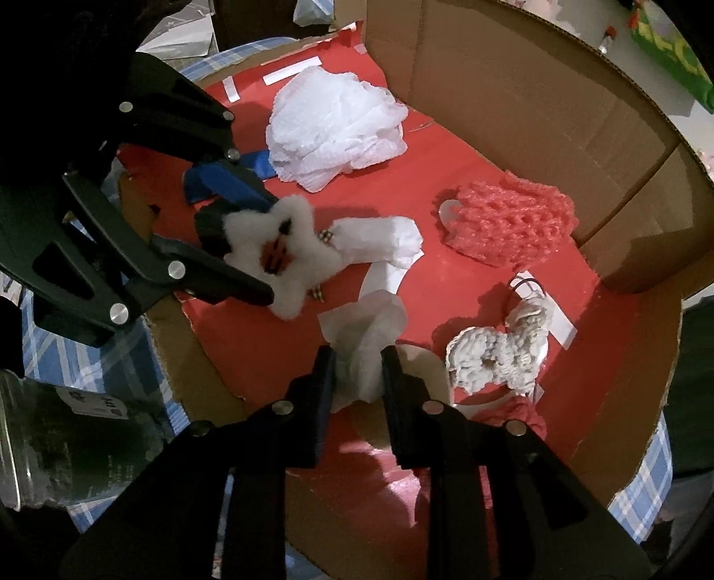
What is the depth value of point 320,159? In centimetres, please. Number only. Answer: 13.8
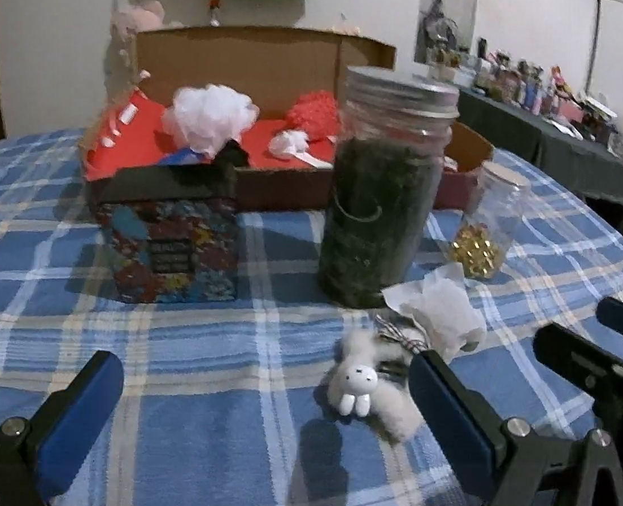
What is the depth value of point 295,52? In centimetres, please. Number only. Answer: 42.5
